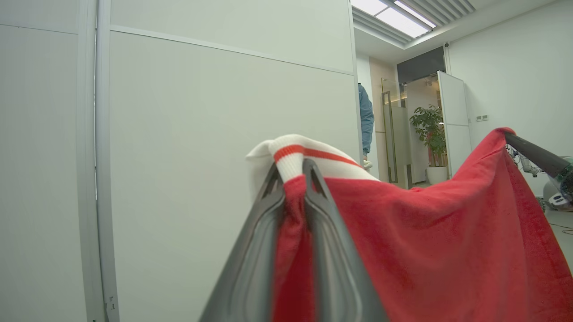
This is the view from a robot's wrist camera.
Of the spot at x=46, y=246 and the potted plant located at x=430, y=133, the camera is farther from the potted plant located at x=430, y=133.
The segment joining the spot at x=46, y=246 and the potted plant located at x=430, y=133 has a length of 5.2 m.
The image puts the spot at x=56, y=16 at a depth of 0.5 m.
In this image, the depth of the spot at x=519, y=82 is roughly 2.6 m.
distance from the spot at x=199, y=23 to the spot at x=519, y=82 is roughly 3.8 m
The segment joining the spot at x=56, y=16 and the spot at x=467, y=21 has a length of 4.1 m.
The depth at the spot at x=467, y=21 is 2.8 m.
